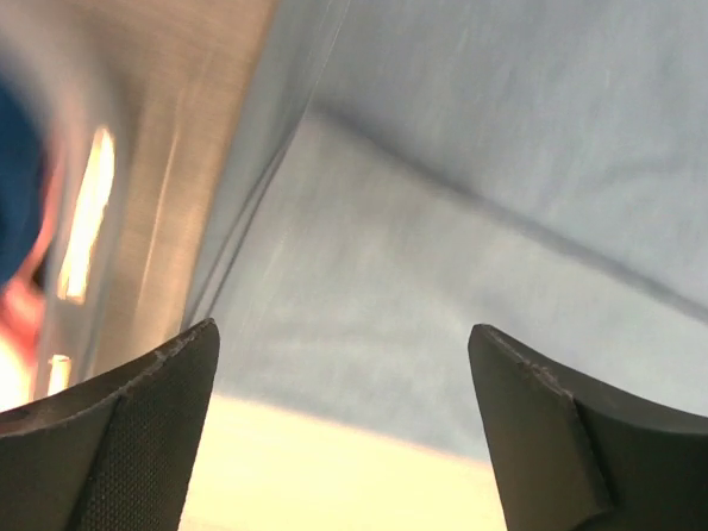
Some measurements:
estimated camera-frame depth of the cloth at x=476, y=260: 0.213 m.
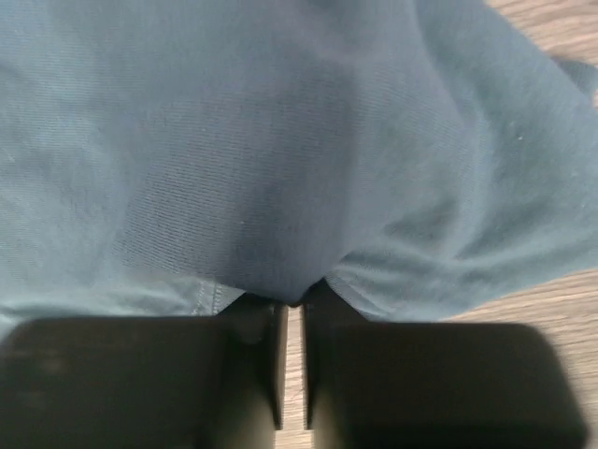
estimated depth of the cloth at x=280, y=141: 0.115 m.
